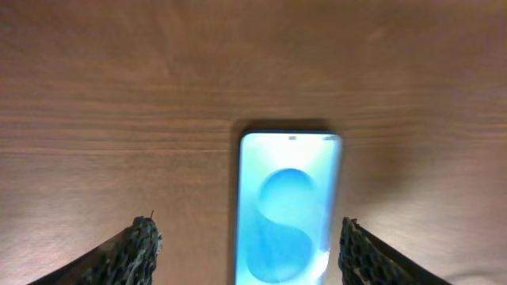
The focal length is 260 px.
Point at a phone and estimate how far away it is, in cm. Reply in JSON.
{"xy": [289, 158], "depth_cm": 16.9}
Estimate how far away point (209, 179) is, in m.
0.17
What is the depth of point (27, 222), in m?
0.16
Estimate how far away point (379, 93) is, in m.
0.18
